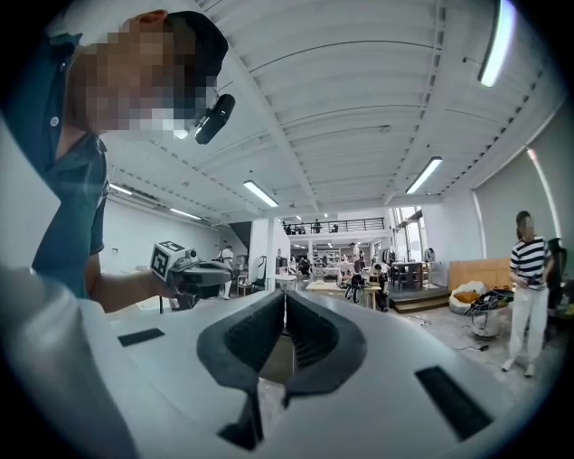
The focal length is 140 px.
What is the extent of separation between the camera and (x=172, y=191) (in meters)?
2.976

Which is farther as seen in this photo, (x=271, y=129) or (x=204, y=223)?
(x=204, y=223)

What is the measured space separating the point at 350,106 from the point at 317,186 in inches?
74.56

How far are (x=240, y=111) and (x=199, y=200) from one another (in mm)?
3315

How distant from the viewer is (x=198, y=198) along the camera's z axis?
3528mm

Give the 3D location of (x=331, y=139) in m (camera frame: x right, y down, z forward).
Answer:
(0.613, -1.243, 1.598)

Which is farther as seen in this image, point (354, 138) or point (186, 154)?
point (186, 154)

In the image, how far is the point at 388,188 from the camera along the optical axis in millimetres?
2680

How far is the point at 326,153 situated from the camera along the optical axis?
1.873 meters

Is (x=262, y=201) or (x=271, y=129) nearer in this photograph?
(x=271, y=129)

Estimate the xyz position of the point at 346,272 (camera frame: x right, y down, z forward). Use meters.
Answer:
(2.678, 1.949, 5.644)

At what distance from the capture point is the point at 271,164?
2.220 meters

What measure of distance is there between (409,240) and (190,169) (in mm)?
7412

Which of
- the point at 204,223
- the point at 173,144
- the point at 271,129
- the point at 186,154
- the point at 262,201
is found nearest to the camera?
the point at 271,129

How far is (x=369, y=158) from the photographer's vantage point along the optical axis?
1866 mm

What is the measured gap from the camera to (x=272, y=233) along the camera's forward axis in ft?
14.071

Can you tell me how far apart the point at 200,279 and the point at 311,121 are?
6.046 feet

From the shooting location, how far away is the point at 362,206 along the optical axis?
3.443 meters

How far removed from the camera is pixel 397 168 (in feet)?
6.475

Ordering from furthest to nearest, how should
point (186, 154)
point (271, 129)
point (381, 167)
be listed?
point (381, 167), point (186, 154), point (271, 129)

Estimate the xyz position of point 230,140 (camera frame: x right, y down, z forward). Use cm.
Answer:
(-81.7, -126.5, 162.3)

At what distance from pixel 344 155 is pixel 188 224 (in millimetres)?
5490

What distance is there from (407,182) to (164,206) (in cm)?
707.7
